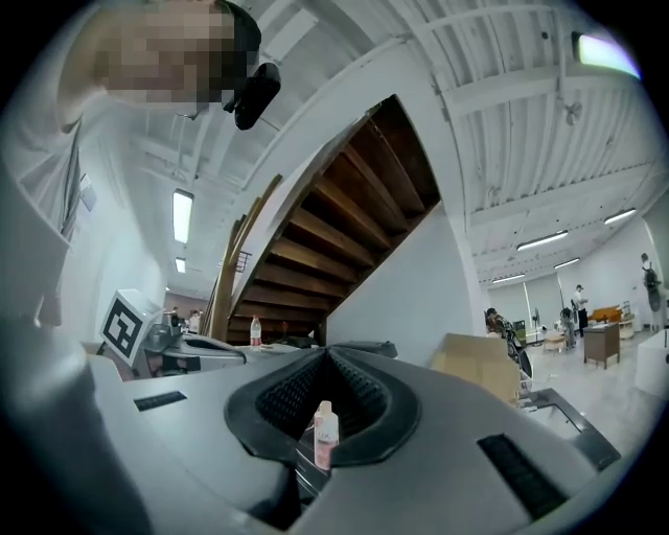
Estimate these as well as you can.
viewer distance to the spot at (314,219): 114.3 centimetres
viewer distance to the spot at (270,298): 145.7 centimetres
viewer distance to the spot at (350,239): 146.4 centimetres
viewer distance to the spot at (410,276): 156.2 centimetres
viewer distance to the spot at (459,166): 92.5 centimetres
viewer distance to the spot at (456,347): 105.6 centimetres
